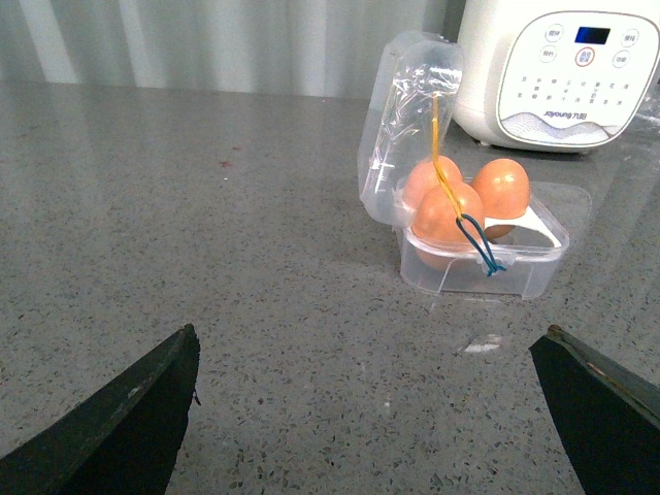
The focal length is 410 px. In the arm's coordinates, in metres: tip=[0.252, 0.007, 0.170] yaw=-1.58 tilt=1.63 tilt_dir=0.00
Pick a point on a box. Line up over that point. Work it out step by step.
Box: at (524, 276)
Where the gripper would land: below the picture
Offset right in the picture ≈ 0.110 m
Offset up in the picture ≈ 0.133 m
Picture right, in the arm's axes = (cos(yaw), sin(yaw)) = (cos(-1.58), sin(-1.58)) = (-0.009, -1.000)
Picture up, in the arm's axes = (-sin(yaw), cos(yaw)) = (1.000, -0.009)
Move = offset right × picture right + offset up × picture up = 0.110 × (-0.009, -1.000) + 0.133 × (1.000, -0.009) = (0.132, -0.111) m
Goal = tip + move = (0.252, 0.007) + (0.132, -0.111) = (0.384, -0.104) m
Distance to move = √(0.132² + (-0.111)²) = 0.172 m
Lined up before the move (within 0.02 m)? 0.172 ≥ 0.02, so no
